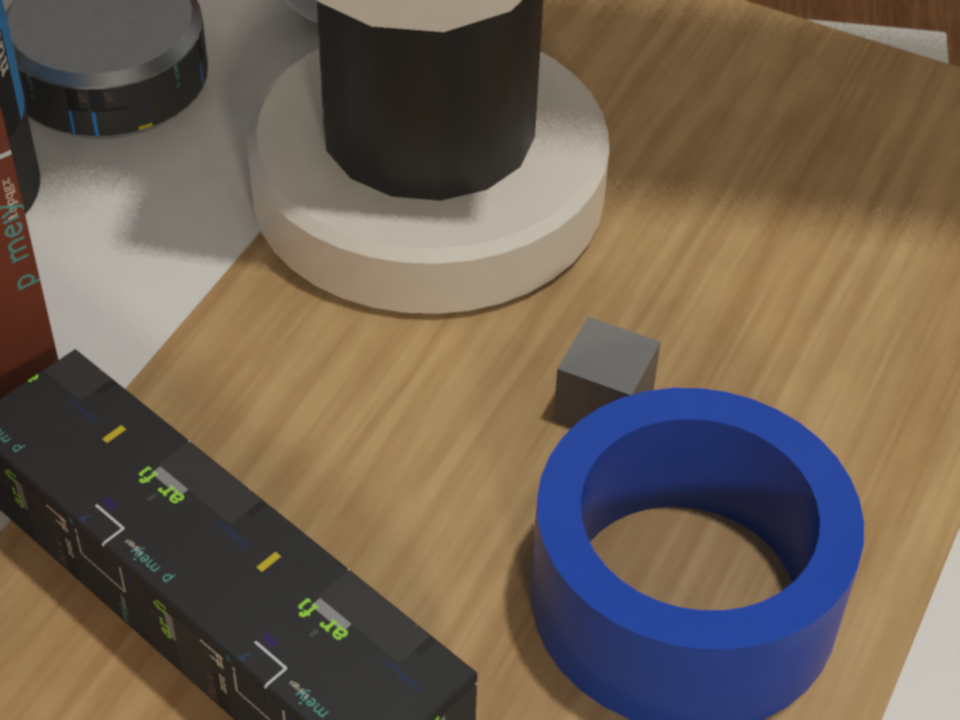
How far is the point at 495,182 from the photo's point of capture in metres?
0.682

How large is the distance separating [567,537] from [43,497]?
170mm

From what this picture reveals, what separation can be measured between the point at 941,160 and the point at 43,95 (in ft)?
1.238

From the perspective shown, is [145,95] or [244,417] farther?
[145,95]

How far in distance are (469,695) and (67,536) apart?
0.145 metres

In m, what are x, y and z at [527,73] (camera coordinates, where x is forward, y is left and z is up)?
(0.658, -0.018, 0.106)

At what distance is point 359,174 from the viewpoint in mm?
678

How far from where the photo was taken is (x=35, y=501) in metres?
0.581

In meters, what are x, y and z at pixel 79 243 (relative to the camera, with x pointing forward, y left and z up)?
(0.706, 0.160, 0.046)

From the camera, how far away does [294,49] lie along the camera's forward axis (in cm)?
79.2

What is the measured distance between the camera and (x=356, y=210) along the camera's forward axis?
2.201 ft

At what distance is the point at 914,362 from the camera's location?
672 mm

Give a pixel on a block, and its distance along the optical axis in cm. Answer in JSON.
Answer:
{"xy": [602, 370], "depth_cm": 62.8}

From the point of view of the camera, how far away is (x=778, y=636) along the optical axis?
0.531 meters

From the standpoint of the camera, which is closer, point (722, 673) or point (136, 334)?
point (722, 673)

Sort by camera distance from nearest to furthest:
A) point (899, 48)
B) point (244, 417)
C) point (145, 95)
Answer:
1. point (244, 417)
2. point (145, 95)
3. point (899, 48)

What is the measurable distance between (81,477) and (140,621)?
1.99 inches

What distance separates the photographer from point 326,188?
2.226 ft
